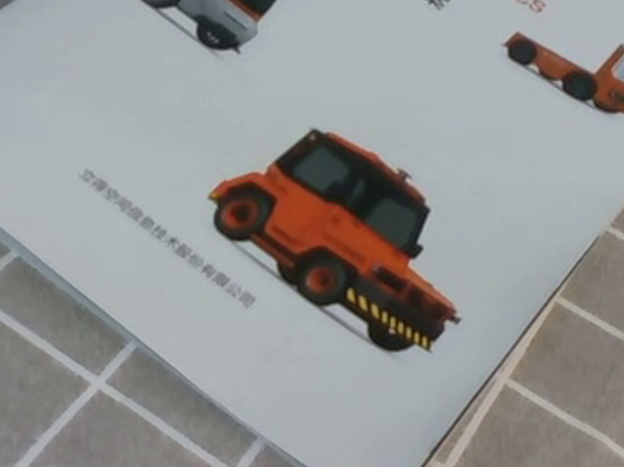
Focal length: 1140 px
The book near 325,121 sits 0.413 m from the camera.
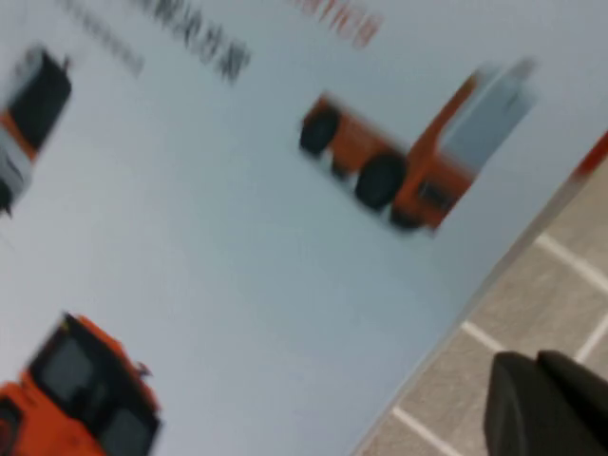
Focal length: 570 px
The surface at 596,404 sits 0.093 m from the camera.
